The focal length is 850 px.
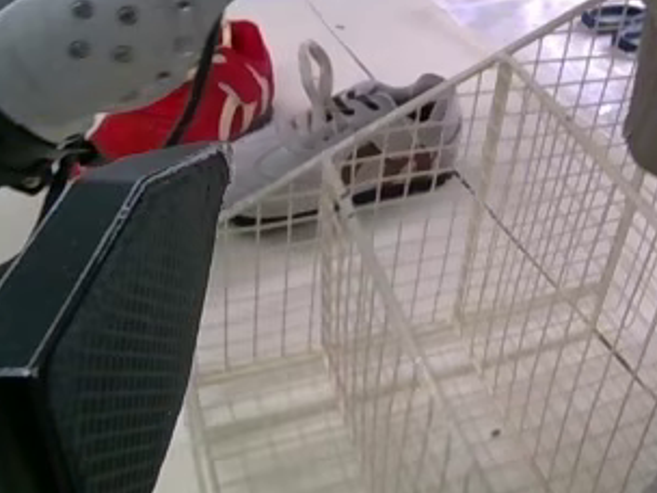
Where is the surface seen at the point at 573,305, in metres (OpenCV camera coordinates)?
(0.131, 0.032, 0.445)

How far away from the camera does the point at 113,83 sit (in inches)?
9.59

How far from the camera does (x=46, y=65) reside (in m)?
0.238

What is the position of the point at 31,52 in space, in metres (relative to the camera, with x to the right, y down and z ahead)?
(-0.079, -0.052, 0.235)

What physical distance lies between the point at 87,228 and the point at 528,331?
0.388 m

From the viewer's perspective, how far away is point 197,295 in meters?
0.096

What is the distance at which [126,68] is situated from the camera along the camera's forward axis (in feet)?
0.789

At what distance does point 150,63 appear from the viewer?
241 mm

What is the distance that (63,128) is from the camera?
0.257 metres

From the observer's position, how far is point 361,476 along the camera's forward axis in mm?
386

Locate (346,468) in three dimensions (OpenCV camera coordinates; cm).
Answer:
(1.0, 9.7, 39.1)

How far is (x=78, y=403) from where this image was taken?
69 millimetres

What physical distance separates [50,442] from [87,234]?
1.7 cm

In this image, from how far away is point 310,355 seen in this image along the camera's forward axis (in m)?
0.437

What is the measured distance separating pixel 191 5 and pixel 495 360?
0.863ft
